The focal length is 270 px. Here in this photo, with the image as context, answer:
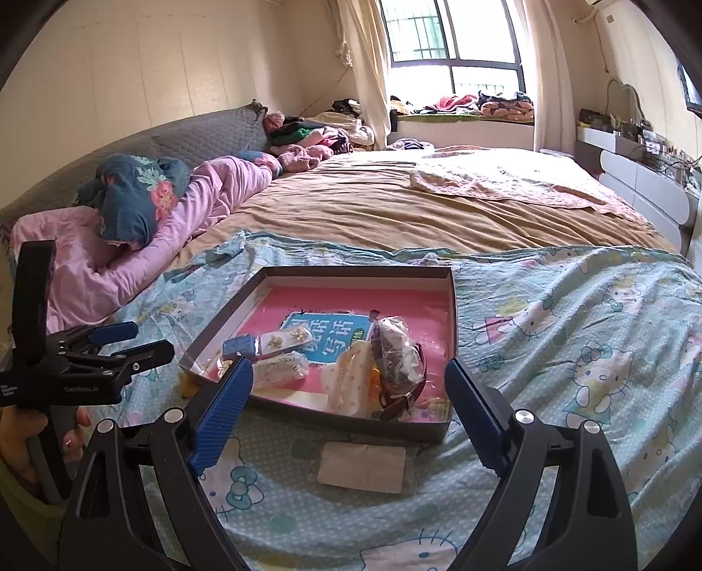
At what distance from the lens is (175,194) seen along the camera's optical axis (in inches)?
25.79

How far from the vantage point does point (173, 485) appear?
4.4cm

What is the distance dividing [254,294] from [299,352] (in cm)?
15.5

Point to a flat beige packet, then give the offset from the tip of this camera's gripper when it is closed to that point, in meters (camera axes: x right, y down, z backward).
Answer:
(362, 466), offset (0.010, 0.105, -0.052)

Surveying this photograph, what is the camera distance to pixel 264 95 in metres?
2.008

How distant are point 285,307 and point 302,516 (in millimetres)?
292

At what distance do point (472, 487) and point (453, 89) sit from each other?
3.509 meters

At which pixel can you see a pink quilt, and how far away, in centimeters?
(139, 271), 53.6 centimeters

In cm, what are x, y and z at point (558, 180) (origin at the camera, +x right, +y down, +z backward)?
(77.9, -40.2, -71.2)

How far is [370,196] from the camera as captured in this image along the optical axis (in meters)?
0.793

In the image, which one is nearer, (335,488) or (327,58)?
(335,488)

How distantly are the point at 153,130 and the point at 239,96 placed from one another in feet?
3.152

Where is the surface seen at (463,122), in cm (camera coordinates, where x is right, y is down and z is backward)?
(114.6, -166.2, -214.2)

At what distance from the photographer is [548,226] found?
1.528 feet

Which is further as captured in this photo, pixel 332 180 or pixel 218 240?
pixel 332 180

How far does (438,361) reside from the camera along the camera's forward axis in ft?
0.881

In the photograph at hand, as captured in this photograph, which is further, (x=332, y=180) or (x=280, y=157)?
(x=280, y=157)

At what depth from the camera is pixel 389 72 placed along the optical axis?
2.196 m

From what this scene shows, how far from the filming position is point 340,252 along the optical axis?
0.520 m
